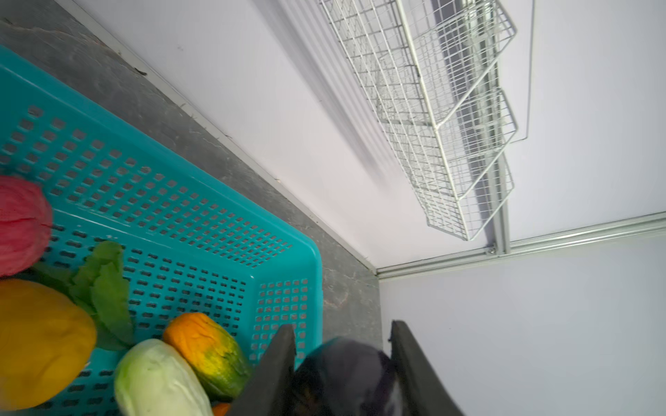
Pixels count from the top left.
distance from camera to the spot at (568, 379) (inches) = 21
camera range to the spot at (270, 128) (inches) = 16
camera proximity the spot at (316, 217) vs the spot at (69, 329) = spot at (69, 329)
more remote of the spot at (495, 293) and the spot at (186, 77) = spot at (495, 293)
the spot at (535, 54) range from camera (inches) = 12
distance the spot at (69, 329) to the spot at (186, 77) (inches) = 12
